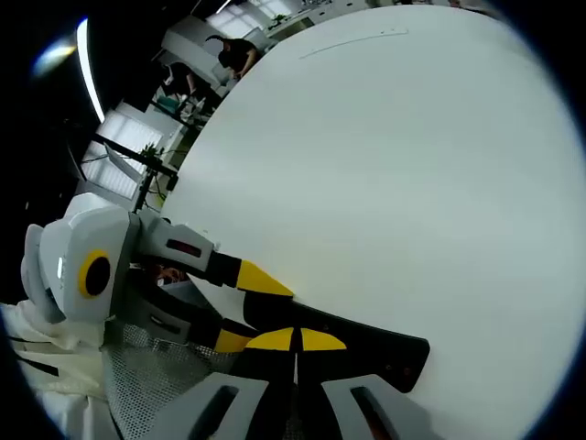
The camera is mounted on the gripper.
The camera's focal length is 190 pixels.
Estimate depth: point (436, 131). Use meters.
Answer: 0.118
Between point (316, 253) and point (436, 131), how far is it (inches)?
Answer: 6.2
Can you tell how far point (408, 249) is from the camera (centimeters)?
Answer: 11.5
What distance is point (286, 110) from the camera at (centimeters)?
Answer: 27.1
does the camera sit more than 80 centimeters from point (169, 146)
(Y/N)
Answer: Y
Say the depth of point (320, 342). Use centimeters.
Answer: 8.8
